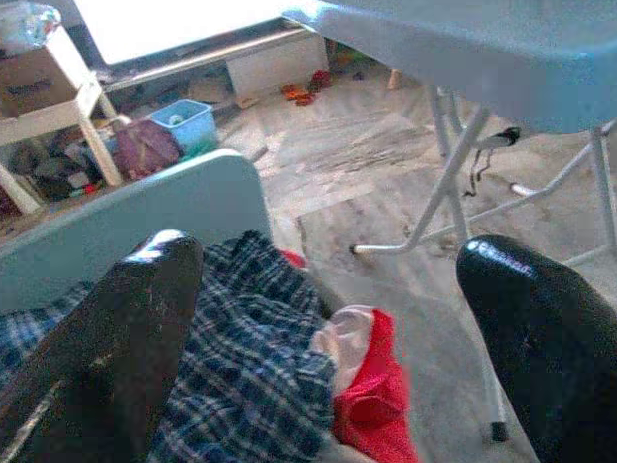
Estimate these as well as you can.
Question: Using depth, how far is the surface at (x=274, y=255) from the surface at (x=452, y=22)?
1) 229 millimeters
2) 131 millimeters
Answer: 1) 229 millimeters

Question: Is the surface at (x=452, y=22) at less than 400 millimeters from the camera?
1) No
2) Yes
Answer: 2) Yes

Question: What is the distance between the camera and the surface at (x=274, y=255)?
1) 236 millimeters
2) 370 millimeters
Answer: 2) 370 millimeters

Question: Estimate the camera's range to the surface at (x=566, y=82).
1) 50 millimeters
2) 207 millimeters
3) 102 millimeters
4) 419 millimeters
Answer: 2) 207 millimeters

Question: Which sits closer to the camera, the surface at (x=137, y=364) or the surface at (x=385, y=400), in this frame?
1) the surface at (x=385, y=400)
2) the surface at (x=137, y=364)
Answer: 2) the surface at (x=137, y=364)

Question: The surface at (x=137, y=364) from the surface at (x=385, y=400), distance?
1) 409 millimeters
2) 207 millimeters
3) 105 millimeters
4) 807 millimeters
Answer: 2) 207 millimeters

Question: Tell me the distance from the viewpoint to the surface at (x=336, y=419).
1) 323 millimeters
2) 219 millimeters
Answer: 2) 219 millimeters

